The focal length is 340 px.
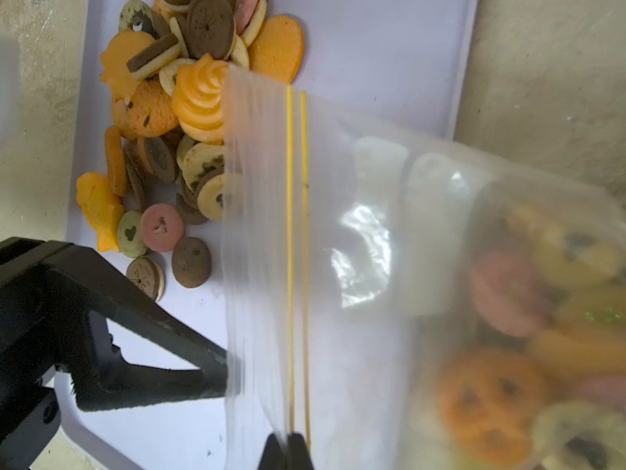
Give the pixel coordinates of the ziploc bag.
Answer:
(349, 273)

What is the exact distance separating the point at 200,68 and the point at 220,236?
85 mm

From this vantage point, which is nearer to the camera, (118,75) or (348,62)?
(348,62)

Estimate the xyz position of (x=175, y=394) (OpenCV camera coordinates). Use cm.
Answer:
(-5.5, 5.9, 12.6)

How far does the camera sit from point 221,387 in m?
0.12

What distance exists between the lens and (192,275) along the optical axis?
208 millimetres

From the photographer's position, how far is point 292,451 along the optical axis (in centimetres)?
8.1

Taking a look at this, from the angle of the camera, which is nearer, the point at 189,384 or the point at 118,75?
the point at 189,384

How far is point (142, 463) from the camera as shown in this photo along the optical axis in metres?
0.22

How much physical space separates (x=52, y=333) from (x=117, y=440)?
6.48 inches

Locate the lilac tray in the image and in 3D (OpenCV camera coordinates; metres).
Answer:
(376, 21), at (0.029, -0.095, 0.174)

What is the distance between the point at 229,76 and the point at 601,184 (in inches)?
6.49

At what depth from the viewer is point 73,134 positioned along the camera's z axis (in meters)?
0.28

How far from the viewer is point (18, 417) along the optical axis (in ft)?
0.35

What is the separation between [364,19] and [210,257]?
146 mm

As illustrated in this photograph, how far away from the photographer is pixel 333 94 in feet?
0.59

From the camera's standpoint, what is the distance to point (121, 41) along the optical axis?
0.20 m

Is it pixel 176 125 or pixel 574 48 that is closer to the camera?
pixel 574 48

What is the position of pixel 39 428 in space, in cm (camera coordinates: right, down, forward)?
(-10.4, 6.8, 11.5)
